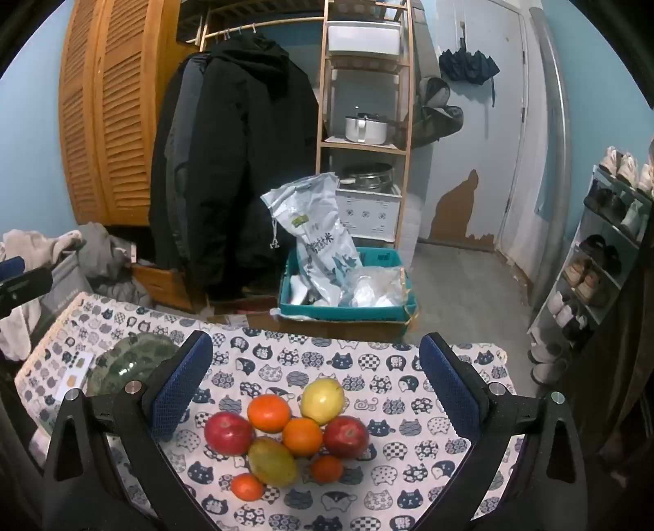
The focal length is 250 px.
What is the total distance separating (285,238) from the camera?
731 mm

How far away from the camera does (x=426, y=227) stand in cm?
160.5

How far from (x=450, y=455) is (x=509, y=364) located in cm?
82.3

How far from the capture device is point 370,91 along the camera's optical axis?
2.766 feet

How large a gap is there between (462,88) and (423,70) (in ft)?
2.68

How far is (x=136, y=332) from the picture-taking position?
464 mm

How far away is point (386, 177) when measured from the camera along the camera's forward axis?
2.783 feet

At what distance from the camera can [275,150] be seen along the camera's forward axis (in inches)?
24.93

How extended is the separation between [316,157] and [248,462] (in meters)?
0.80

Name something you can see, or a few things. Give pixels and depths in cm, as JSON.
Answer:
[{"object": "yellow lemon", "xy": [323, 401], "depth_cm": 33.4}, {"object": "greenish mango", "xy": [272, 460], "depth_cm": 24.6}]

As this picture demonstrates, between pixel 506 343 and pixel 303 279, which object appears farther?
pixel 506 343

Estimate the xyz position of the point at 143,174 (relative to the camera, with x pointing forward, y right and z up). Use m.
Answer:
(0.685, -0.599, 0.312)

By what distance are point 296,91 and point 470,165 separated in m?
1.21

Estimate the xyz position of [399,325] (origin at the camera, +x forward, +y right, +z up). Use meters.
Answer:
(0.630, 0.219, -0.162)

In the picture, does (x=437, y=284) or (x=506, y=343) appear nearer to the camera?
(x=506, y=343)

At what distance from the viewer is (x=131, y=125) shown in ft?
1.94

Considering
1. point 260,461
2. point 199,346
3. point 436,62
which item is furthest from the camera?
point 436,62

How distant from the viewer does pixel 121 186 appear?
723mm
